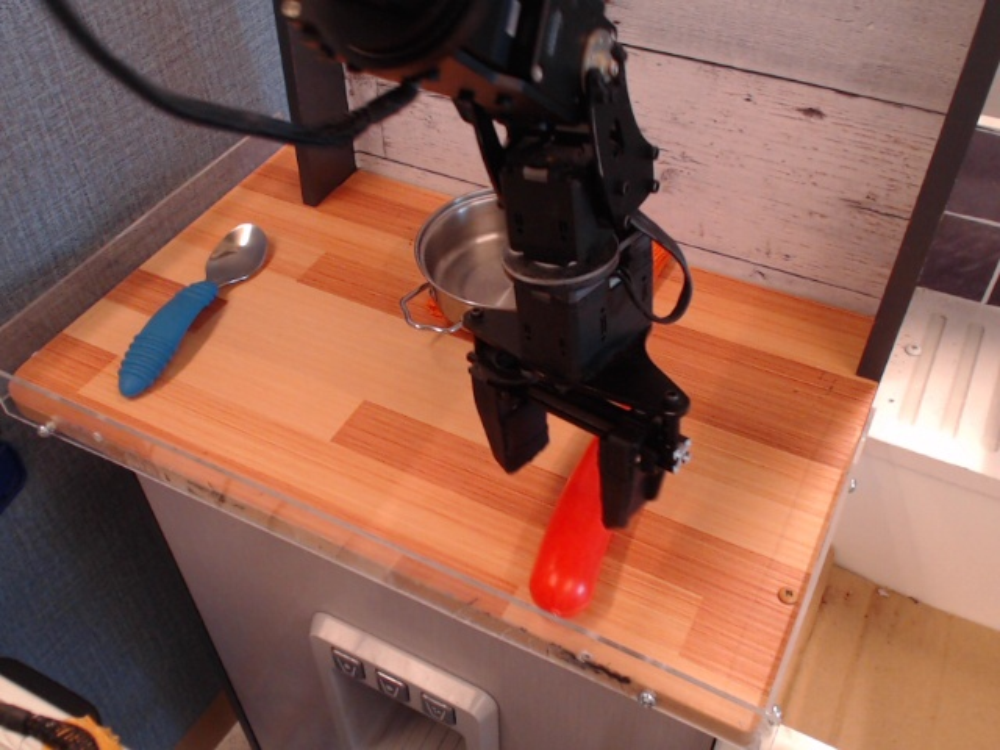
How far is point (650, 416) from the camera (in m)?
0.33
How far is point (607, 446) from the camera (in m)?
0.33
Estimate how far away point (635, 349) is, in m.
0.35
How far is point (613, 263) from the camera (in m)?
0.32
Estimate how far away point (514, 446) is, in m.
0.39
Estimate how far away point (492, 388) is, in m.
0.37
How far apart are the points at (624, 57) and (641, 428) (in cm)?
12.4
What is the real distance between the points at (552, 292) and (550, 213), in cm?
2.9
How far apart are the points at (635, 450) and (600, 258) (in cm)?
6.8
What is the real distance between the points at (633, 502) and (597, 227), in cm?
10.4
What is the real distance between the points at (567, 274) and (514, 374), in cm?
7.4
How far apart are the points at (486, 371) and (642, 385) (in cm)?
6.8
